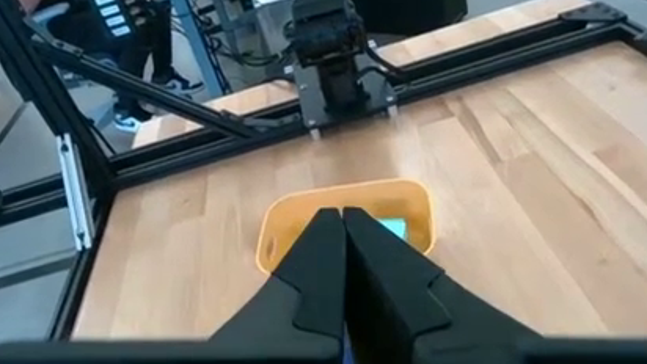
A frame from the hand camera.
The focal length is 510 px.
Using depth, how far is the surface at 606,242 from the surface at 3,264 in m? 2.274 m
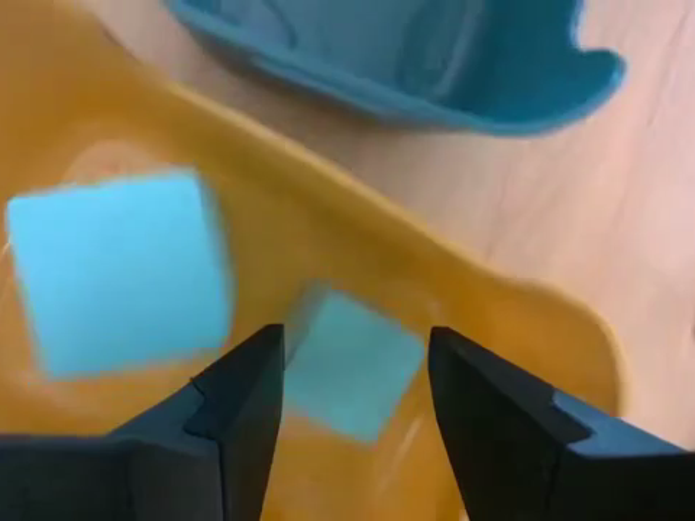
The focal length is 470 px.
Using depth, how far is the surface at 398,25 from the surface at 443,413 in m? 0.136 m
